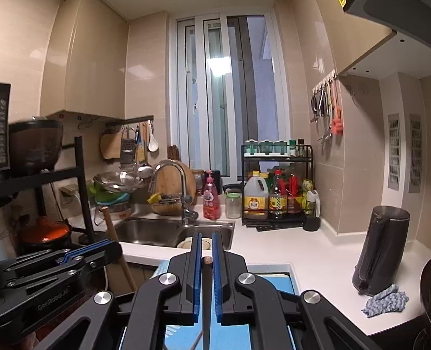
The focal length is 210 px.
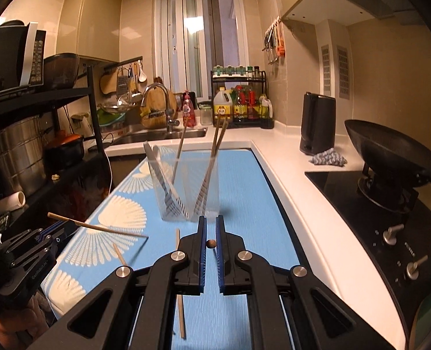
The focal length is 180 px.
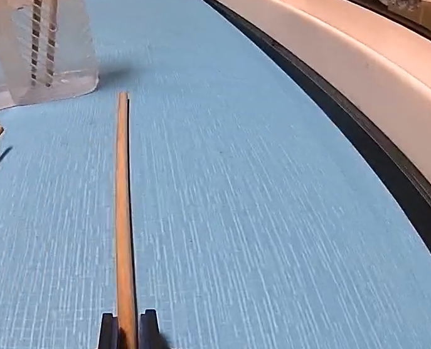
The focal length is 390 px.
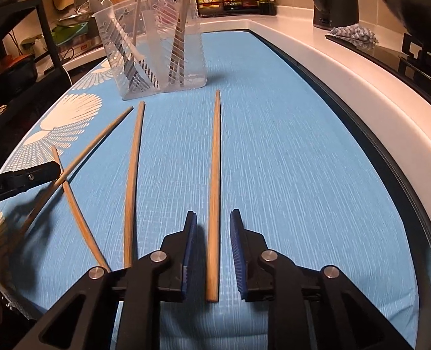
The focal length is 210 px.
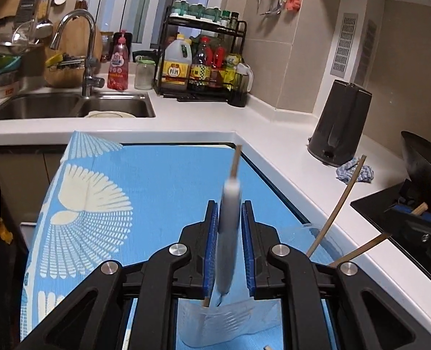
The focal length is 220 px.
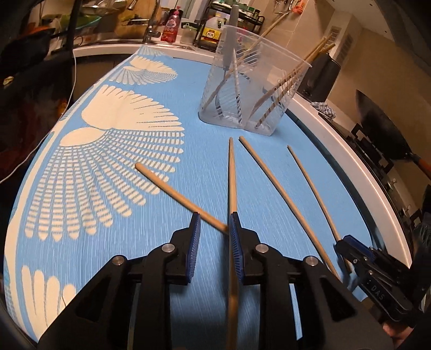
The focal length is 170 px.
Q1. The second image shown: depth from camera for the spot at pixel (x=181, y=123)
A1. 1338 mm

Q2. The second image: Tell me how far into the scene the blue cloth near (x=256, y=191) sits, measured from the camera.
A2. 506 mm

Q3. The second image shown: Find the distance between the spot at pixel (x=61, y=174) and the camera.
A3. 592 mm

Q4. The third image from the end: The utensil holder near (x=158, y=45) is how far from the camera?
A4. 234 mm

